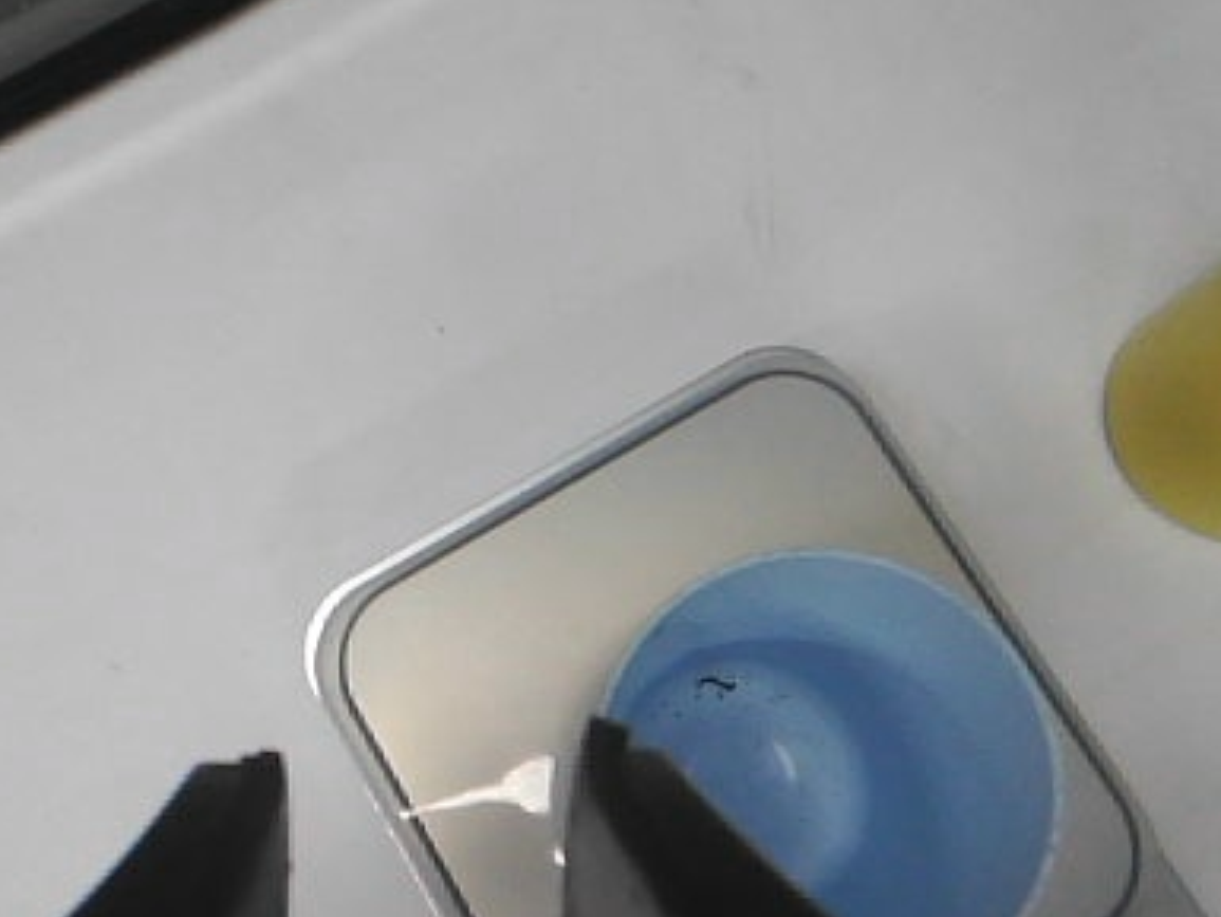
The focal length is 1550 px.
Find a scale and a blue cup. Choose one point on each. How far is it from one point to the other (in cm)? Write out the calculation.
Scale: at (470, 655), depth ≈ 34.1 cm
Blue cup: at (851, 712), depth ≈ 31.5 cm
Difference across the image ≈ 7.7 cm
Depth difference = 34.1 - 31.5 = 2.6 cm
Distance = √(difference across the image² + depth difference²) = √(7.7² + 2.6²) = 8.1 cm
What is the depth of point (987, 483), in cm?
38.2
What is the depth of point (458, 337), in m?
0.396
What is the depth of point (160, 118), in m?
0.411
